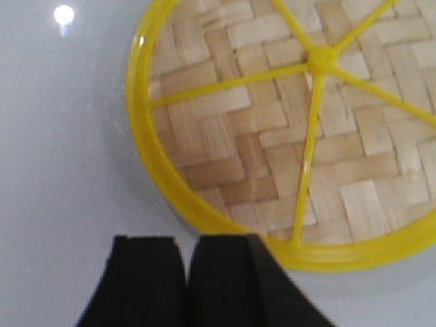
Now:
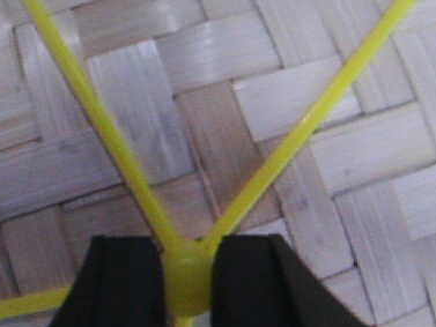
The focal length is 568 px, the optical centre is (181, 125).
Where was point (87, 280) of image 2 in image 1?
on the gripper
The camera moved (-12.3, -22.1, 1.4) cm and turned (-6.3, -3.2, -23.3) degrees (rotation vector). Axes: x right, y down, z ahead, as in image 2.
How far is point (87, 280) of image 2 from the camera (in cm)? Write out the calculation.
Same point in image 1: it moves with the camera, so can't triangulate
Depth by eye: about 9.7 cm
